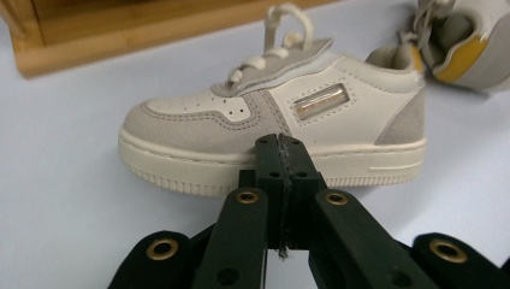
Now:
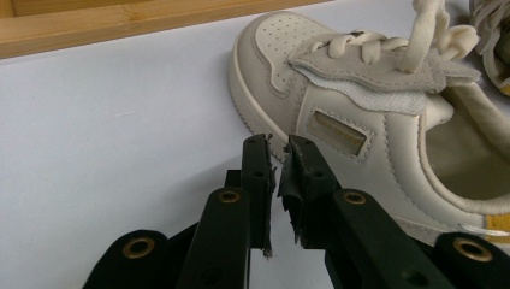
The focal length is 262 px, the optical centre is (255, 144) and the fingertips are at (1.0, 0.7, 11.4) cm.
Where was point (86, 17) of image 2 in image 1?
[94, 43]
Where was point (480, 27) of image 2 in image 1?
[417, 25]
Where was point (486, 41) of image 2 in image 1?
[421, 37]
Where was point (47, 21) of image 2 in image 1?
[67, 47]
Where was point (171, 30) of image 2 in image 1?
[159, 48]
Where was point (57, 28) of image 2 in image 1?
[73, 52]
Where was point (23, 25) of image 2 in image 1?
[50, 52]
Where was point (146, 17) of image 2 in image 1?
[138, 39]
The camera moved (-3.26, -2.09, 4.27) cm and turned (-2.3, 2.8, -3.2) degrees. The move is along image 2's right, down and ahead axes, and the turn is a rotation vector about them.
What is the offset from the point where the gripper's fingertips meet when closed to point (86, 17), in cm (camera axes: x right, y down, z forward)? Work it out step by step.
In image 1: (94, 43)
Lens distortion: small
Corrected for the turn = (94, 43) rotated by (2.3, -2.8, 3.2) degrees = (79, 18)
Disparity in x = 79 - 86 = -7 px, too small to triangulate
Depth ~ 15.8 cm
Right of the camera ~ -10.3 cm
Down from the camera ~ -7.8 cm
From the fingertips = (right, down, depth) - fingertips = (-10.3, -7.8, 15.8) - (1.0, 0.7, 11.4) = (-11.3, -8.5, 4.4) cm
Between the fingers? no
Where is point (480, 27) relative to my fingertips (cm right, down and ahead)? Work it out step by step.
In image 1: (417, 25)
Lens distortion: small
Corrected for the turn = (417, 25) rotated by (2.3, -2.8, 3.2) degrees = (409, 25)
Disparity in x = 409 - 480 = -71 px
Pixels from centre = 409 - 255 = 154 px
Depth = (focal length * move right - pixels from centre * move ahead) / disparity = (262 * (-3.26) - 154 * 4.27) / (-71) = (-854.12 - 657.58) / (-71) = -1511.7 / (-71) = 21.3 cm
Right of the camera ~ 18.5 cm
Down from the camera ~ -9.7 cm
From the fingertips = (right, down, depth) - fingertips = (18.5, -9.7, 21.3) - (1.0, 0.7, 11.4) = (17.5, -10.4, 9.9) cm
Between the fingers? no
